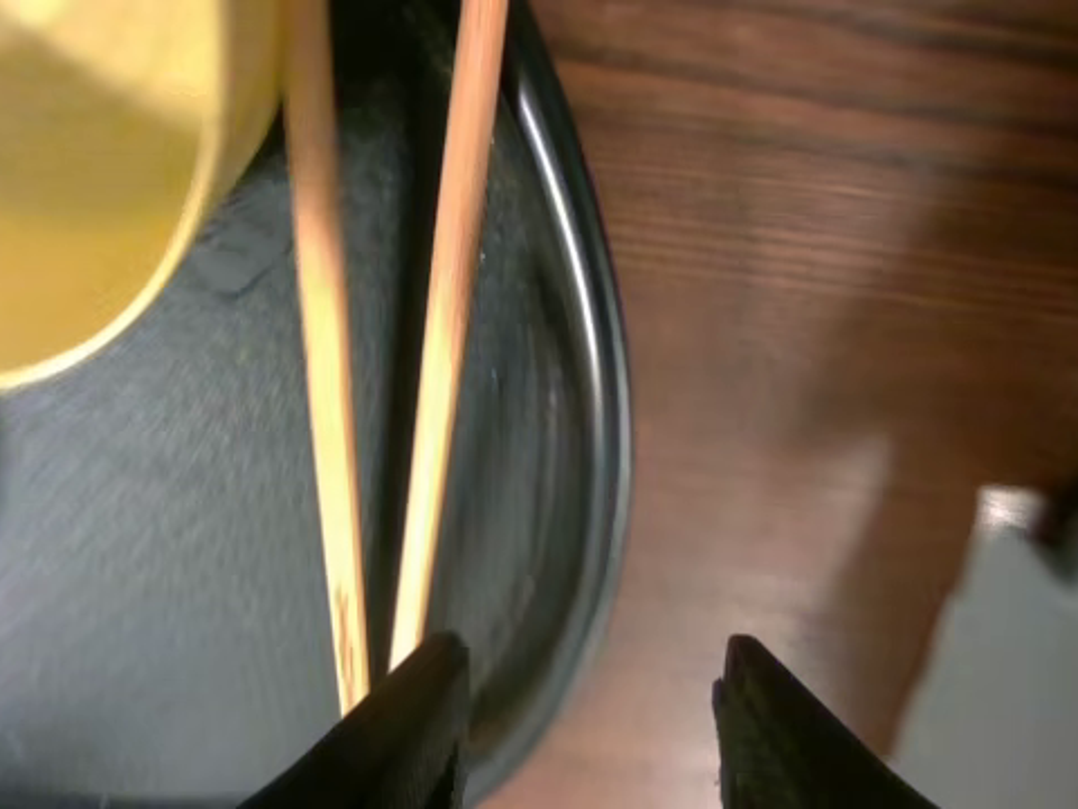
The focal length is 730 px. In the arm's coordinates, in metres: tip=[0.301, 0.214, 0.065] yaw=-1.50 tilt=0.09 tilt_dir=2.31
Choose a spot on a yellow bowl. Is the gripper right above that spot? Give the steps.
Yellow bowl: pixel (32, 183)
Going straight down, the gripper lands at: (610, 432)
Offset right in the picture ≈ -0.101 m
Offset up in the picture ≈ 0.049 m
Picture right, in the arm's axes = (cos(yaw), sin(yaw)) = (cos(-1.50), sin(-1.50)) = (0.071, -0.997)
Picture up, in the arm's axes = (-sin(yaw), cos(yaw)) = (0.997, 0.071)
Move = offset right * picture right + offset up * picture up = -0.101 * (0.071, -0.997) + 0.049 * (0.997, 0.071) = (0.042, 0.104) m
Goal = tip + move = (0.301, 0.214) + (0.042, 0.104) = (0.343, 0.318) m
Distance to move = sqrt(0.042^2 + 0.104^2) = 0.112 m
Lined up (within 0.02 m)? 0.112 >= 0.02, so no
